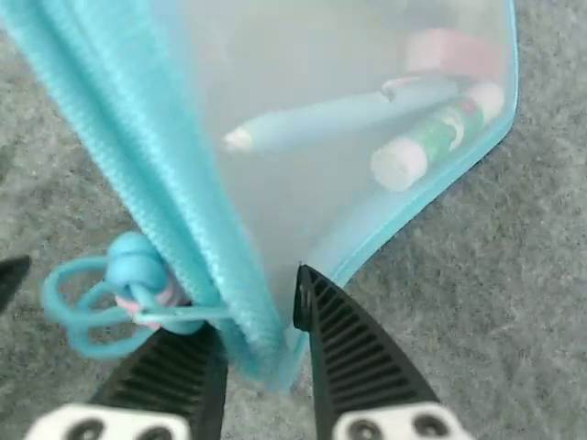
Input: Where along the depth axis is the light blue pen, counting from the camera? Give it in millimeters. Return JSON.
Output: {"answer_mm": 175}
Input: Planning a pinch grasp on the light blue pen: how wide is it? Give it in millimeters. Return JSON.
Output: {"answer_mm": 15}
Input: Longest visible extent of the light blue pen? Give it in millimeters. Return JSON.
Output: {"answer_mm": 109}
